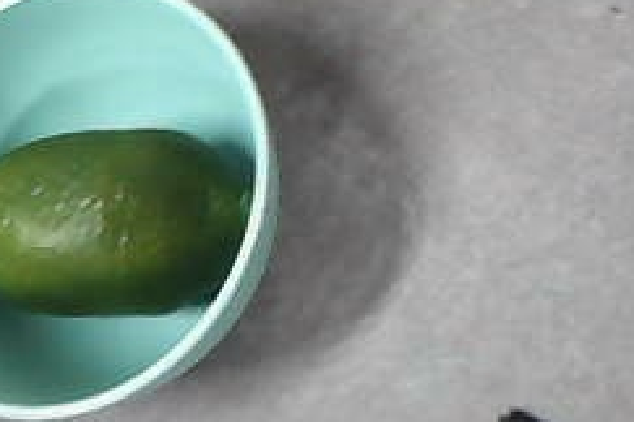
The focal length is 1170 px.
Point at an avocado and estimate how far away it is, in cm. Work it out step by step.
Location: (105, 225)
Edges: (104, 130), (112, 315)
Apparent span = sqrt((112 - 104)**2 + (315 - 130)**2) = 185 px
True span ~ 5.0 cm
Distance from the camera = focal length * true span / apparent span = 1170 * 5.0 / 185 = 31.6 cm
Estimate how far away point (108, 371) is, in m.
0.33
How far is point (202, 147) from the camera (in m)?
0.32
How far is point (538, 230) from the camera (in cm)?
31.2
